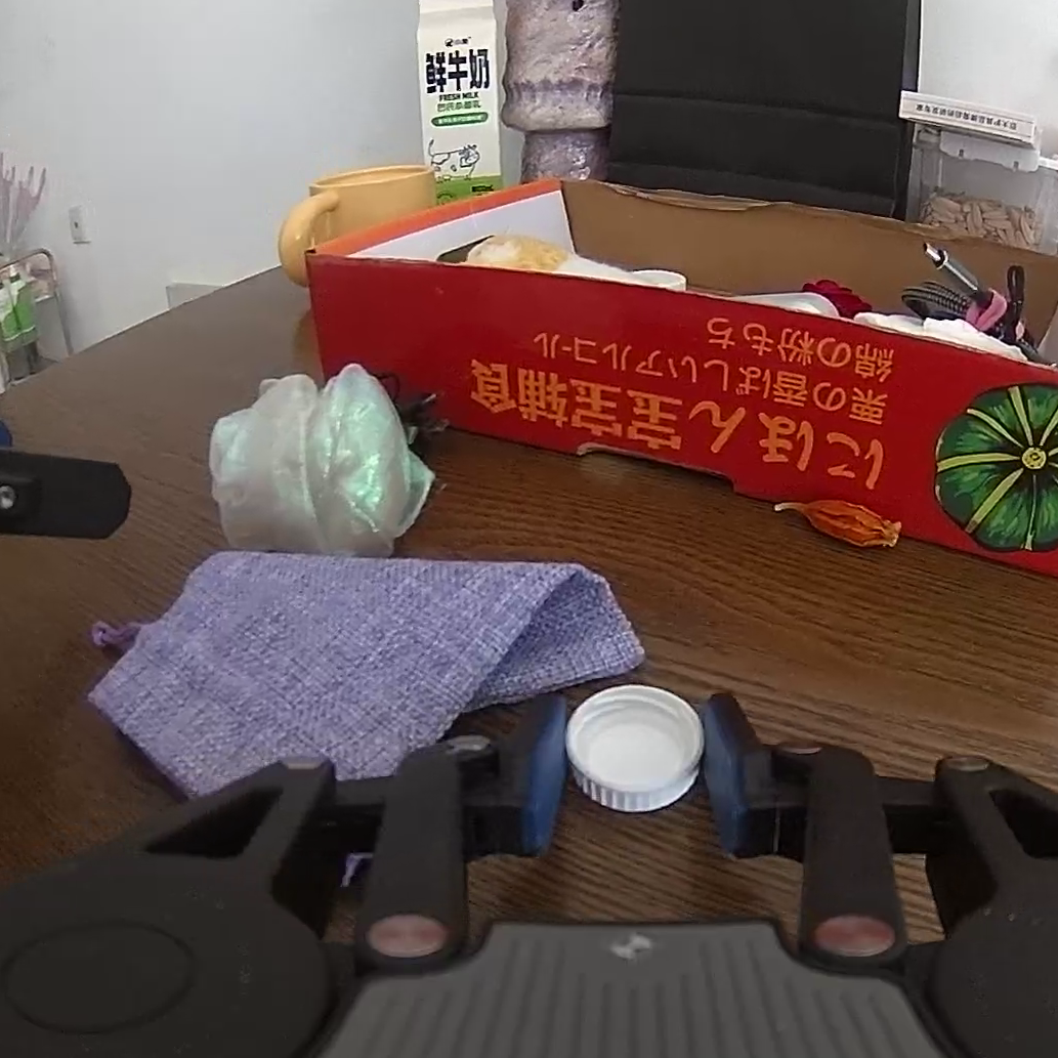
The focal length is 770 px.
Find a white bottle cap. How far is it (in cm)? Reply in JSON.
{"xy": [635, 738], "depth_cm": 14.1}
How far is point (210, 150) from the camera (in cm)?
97.3
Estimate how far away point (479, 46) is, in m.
0.573
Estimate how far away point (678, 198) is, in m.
0.436
